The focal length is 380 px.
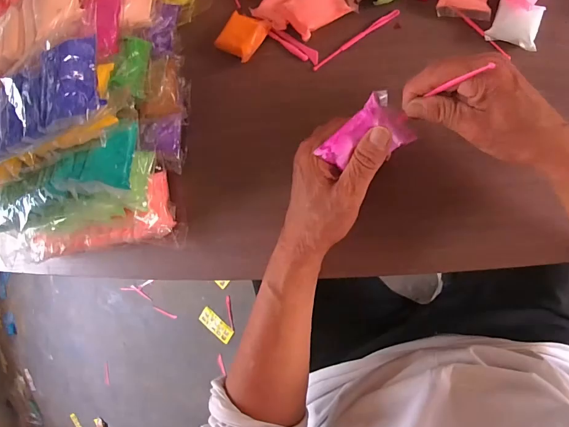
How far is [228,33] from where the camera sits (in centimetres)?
37.8

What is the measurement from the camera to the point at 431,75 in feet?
0.765

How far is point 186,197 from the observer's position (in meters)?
0.409

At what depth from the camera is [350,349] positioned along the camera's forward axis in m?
0.428

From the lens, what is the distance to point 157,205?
386mm

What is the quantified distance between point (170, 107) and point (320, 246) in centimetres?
20.7

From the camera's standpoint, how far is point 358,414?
13.22 inches

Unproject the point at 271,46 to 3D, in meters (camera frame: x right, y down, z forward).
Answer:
(-0.023, -0.176, 0.377)

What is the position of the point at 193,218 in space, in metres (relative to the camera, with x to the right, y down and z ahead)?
(-0.101, 0.005, 0.404)

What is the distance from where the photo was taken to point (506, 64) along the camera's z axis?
205mm

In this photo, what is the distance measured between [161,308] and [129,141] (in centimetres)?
97.9

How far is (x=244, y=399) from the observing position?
324 millimetres

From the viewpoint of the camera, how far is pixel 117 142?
0.311 m

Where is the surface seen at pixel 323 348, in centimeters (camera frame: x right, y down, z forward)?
(4.2, 16.7, 44.8)

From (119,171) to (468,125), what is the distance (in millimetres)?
288

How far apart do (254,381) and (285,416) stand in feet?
0.158
